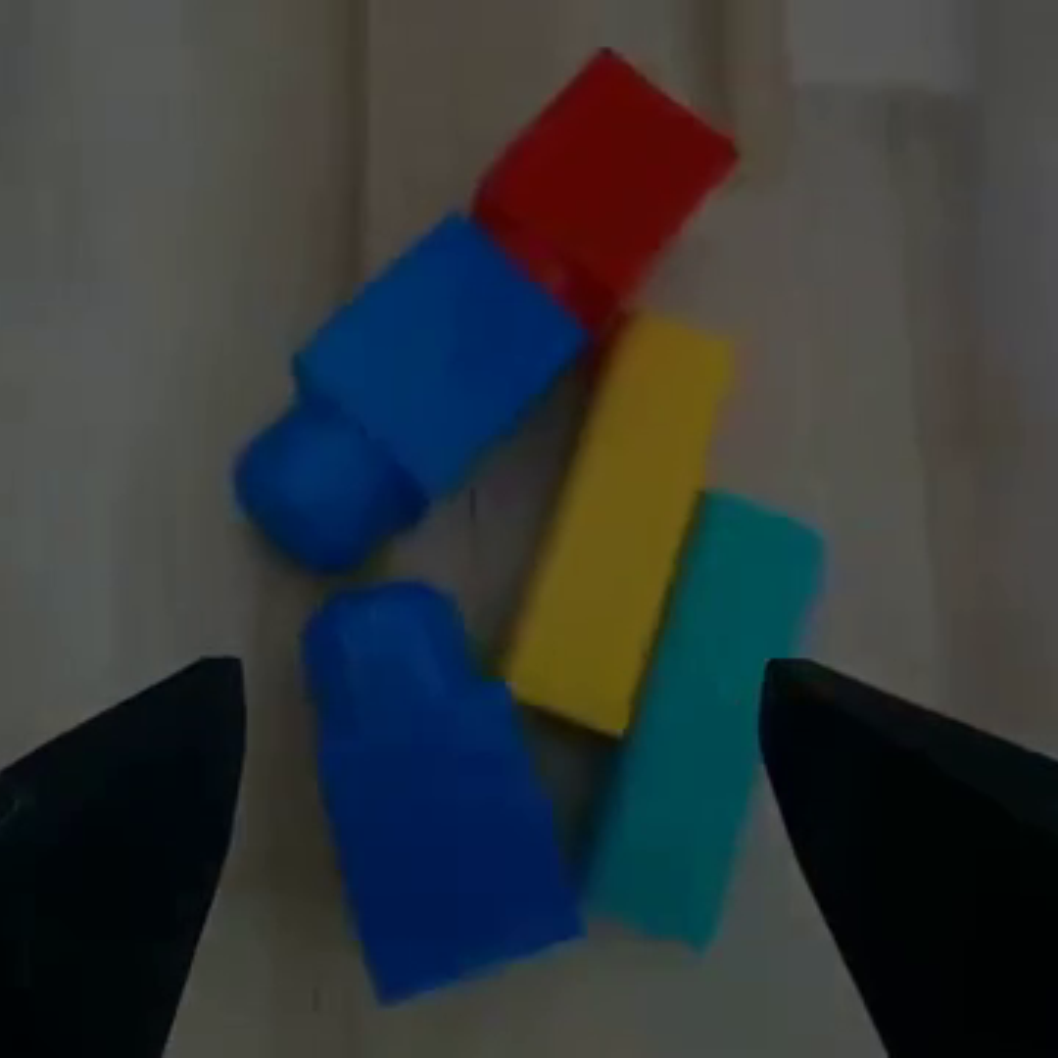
**Question:** Not the length, the width: how wide is the red block near (606, 163)? Round it.
**Answer:** about 3 centimeters

**Question:** Estimate how far from the lens the yellow block near (621, 527) is. Round it.
**Answer:** about 17 centimeters

**Question:** What's the length of the vector from the red block near (606, 163) to the cyan block near (706, 721)? Round it.
**Answer:** about 10 centimeters

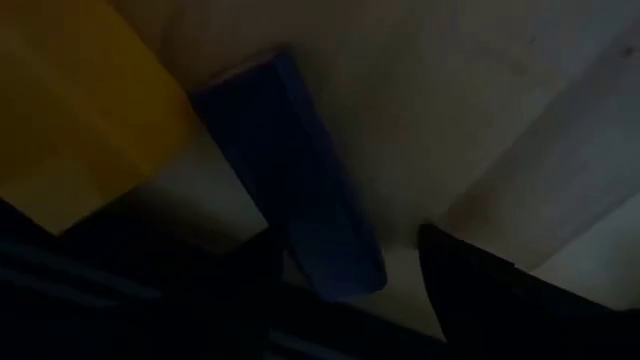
**Question:** Estimate how far from the lens the dark blue long brick near (299, 190) is. Round it.
**Answer:** about 8 centimeters

**Question:** What's the length of the vector from the yellow block near (76, 110) to the dark blue long brick near (299, 190)? Round it.
**Answer:** about 5 centimeters

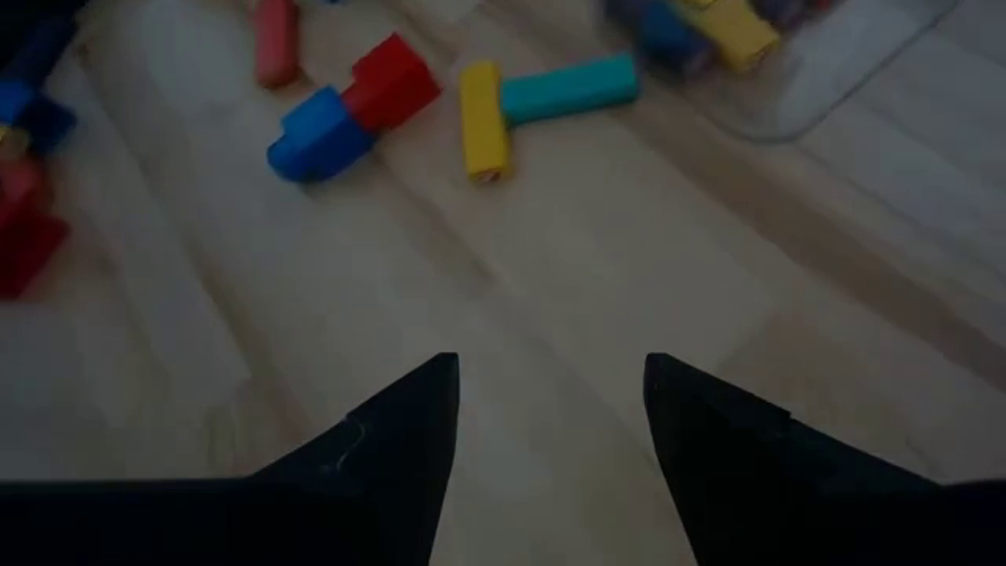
**Question:** Estimate how far from the lens the yellow long block near (480, 120) is. Round it.
**Answer:** about 29 centimeters

**Question:** What's the length of the vector from the cyan long block near (569, 88) to the yellow long block near (480, 120)? Round it.
**Answer:** about 5 centimeters

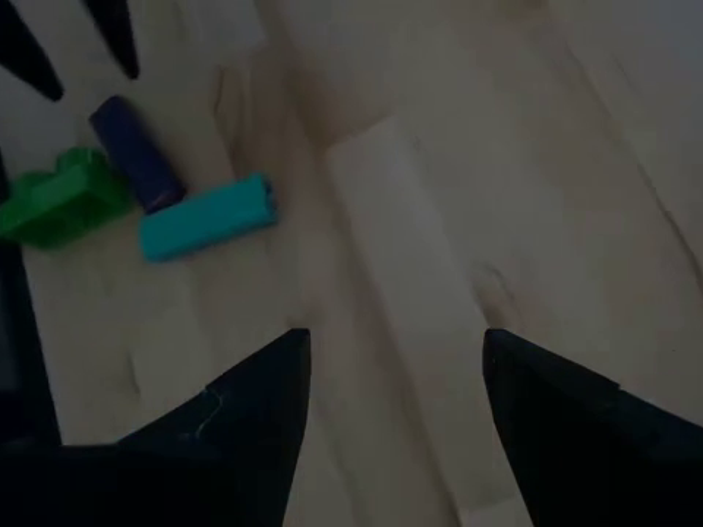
**Question:** Estimate how far from the lens the purple brick near (135, 151) is. Round it.
**Answer:** about 27 centimeters

